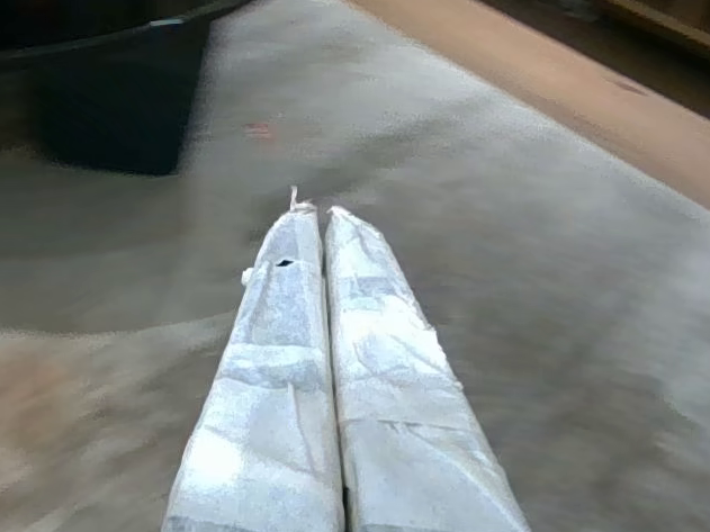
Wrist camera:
- Quick check: how far is the surface at <190, 142> from the surface at <562, 479> (inches)? Roughly is fine. Leave out the unit.
= 27
- Quick check: how far is the surface at <439, 266> from the surface at <54, 342> (inches)? Roughly is fine. Leave out the unit.
= 22
- Quick check: how far is the surface at <506, 80> from the surface at <421, 272> (inches)? Roughly is fine. Leave out the unit.
= 25
- Is the surface at <54, 342> at a shallower depth than the surface at <421, 272>? True or false?
= True.
